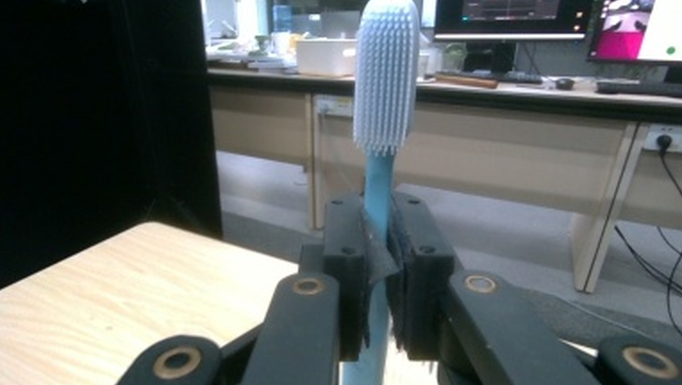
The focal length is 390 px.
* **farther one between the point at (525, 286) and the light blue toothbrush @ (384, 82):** the point at (525, 286)
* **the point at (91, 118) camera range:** 1.31 m
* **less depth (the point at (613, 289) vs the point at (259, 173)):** the point at (613, 289)
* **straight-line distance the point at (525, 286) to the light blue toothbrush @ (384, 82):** 1.64 m
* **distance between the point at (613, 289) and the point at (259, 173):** 2.06 m
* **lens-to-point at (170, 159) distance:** 1.50 m
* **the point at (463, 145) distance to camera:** 1.46 m
